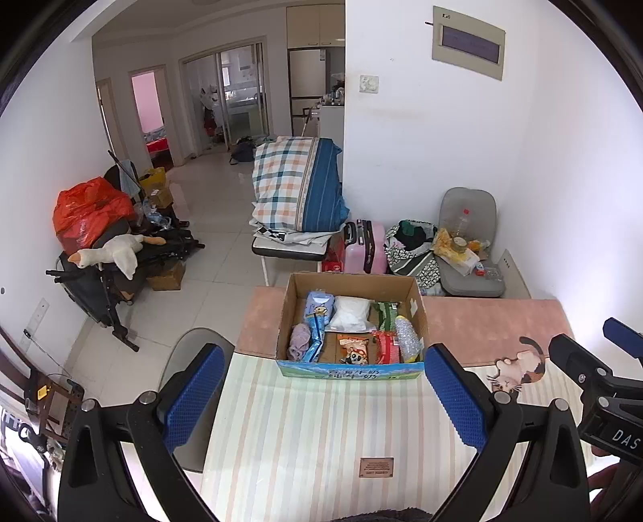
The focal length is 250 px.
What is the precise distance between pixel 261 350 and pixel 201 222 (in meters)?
2.08

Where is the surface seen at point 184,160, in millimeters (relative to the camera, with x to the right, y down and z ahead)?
(-2491, -2006, 3581)

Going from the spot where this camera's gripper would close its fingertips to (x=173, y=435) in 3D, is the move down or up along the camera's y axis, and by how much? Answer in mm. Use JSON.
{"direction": "down", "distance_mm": 21}

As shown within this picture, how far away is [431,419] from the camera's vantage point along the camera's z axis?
1.479 feet

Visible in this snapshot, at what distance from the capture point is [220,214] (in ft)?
7.59

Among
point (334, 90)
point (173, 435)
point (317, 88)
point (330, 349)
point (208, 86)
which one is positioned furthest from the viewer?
point (208, 86)

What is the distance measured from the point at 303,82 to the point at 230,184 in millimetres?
1806

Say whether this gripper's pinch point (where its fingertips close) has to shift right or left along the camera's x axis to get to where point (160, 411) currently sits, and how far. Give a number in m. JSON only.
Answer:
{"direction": "left", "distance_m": 0.056}

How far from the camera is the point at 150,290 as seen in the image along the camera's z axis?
1.60 m

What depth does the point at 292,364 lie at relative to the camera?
0.46m

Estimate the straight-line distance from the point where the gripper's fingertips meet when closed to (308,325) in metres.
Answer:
0.47

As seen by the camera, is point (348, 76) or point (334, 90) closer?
point (348, 76)

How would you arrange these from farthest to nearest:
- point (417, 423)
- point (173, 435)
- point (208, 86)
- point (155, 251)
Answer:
point (208, 86)
point (155, 251)
point (417, 423)
point (173, 435)

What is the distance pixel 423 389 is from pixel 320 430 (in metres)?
0.26

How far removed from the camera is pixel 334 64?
2.19m

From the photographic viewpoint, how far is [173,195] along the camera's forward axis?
2.74 m

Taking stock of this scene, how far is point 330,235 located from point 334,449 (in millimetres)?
1042

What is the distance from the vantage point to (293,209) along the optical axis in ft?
3.99

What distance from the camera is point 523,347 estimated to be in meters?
0.54

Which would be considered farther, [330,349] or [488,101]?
[488,101]

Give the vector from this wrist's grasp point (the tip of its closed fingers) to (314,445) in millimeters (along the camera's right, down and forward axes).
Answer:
(-18, 327, 295)

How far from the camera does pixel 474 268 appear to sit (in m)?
1.13

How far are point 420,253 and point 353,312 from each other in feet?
2.63

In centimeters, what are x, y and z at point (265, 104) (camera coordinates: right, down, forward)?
(-91.2, -263.4, 313.4)

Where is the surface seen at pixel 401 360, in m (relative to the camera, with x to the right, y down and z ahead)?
(0.180, 0.203, 0.527)

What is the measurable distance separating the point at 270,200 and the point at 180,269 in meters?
1.00

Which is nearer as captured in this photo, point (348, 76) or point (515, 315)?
point (515, 315)
